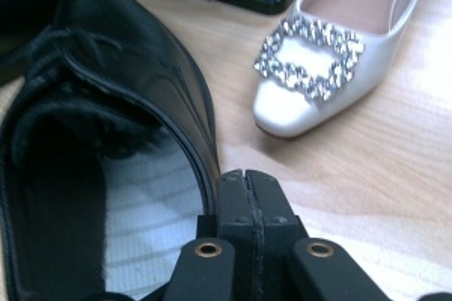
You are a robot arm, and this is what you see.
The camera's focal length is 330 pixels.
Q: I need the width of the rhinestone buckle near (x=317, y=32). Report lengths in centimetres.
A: From the image, the width of the rhinestone buckle near (x=317, y=32) is estimated at 5.6 cm.
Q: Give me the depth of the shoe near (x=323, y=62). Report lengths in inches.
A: The range from the camera to the shoe near (x=323, y=62) is 7.2 in.
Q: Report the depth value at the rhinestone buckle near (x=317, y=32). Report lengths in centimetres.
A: The rhinestone buckle near (x=317, y=32) is at a depth of 18.7 cm.
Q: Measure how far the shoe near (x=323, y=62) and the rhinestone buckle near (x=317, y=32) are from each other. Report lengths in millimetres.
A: The segment joining the shoe near (x=323, y=62) and the rhinestone buckle near (x=317, y=32) has a length of 19 mm.
